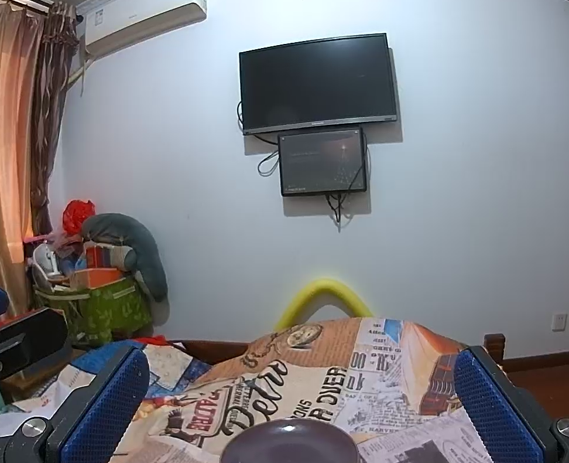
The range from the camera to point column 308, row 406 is 62 centimeters.
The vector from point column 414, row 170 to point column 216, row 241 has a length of 104 centimeters.
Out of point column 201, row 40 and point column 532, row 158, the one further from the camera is point column 201, row 40.
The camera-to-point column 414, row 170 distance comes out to 158 centimeters.
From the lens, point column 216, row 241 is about 186 centimeters away.
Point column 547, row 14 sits 129 centimeters from the camera.
